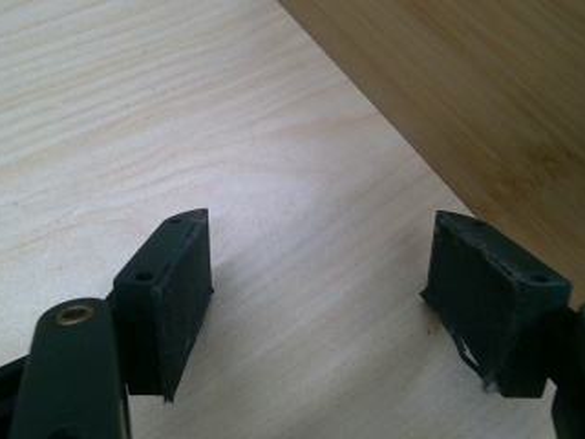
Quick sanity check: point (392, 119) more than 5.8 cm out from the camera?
yes
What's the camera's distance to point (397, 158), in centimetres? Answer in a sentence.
The depth of point (397, 158) is 12.9 cm.
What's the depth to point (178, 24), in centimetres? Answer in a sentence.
In this image, the depth of point (178, 24) is roughly 15.6 cm.
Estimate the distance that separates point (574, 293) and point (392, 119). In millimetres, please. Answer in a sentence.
As the crow flies, point (574, 293) to point (392, 119) is 73 mm.
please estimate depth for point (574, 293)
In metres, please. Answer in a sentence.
In this image, the depth of point (574, 293) is roughly 0.096 m.
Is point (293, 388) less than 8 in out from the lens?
yes
